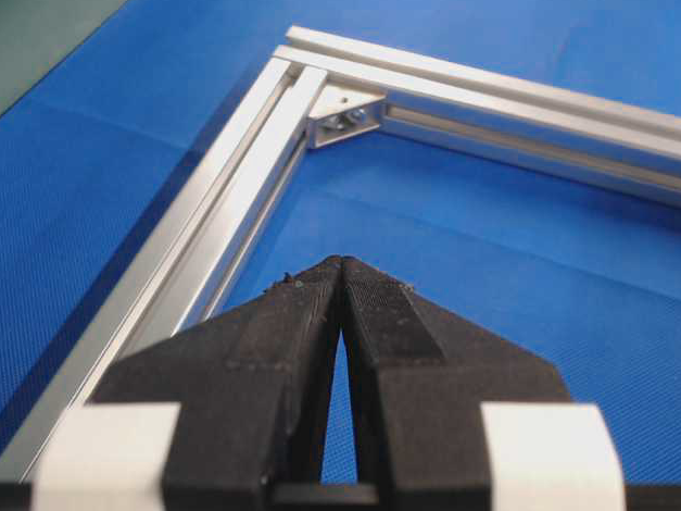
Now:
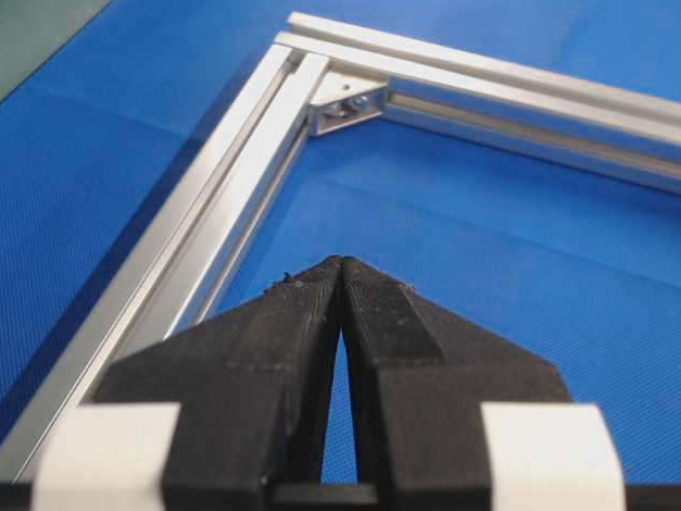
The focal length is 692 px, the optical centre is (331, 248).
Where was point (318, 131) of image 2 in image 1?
[317, 143]
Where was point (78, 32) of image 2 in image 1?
[80, 45]
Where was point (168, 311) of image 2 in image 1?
[169, 320]
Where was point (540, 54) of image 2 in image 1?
[537, 69]
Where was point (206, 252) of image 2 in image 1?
[207, 262]
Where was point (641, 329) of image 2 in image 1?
[640, 340]
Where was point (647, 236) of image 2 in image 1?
[645, 247]
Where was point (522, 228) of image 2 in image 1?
[521, 240]
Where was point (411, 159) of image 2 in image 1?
[410, 171]
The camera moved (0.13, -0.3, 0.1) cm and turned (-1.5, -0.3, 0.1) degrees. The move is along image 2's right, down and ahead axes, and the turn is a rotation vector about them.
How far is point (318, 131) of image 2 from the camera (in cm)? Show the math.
In image 1: (317, 143)
Lens distortion: small
Without the rotation = (317, 143) rotated by (1.5, 0.3, -0.1) degrees = (320, 124)
Parallax in y = 124 - 131 = -7 px, too small to triangulate
Depth ≈ 33.3 cm
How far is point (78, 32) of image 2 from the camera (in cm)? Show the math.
In image 1: (80, 45)
Lens distortion: small
Without the rotation = (80, 45) rotated by (1.5, 0.3, -0.1) degrees = (82, 26)
Parallax in y = 26 - 32 = -6 px, too small to triangulate
Depth ≈ 38.8 cm
